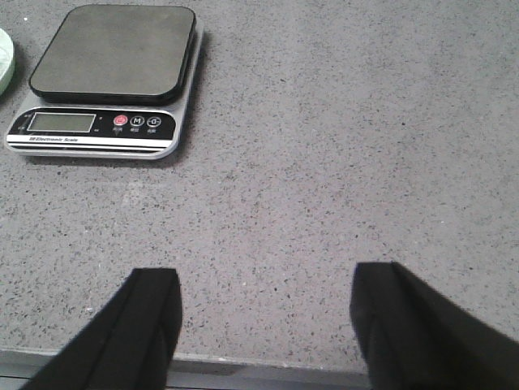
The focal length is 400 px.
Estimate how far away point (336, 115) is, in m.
0.382
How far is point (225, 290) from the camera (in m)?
0.280
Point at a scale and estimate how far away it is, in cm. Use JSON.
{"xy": [110, 83], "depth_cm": 35.8}
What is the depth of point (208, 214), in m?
0.317
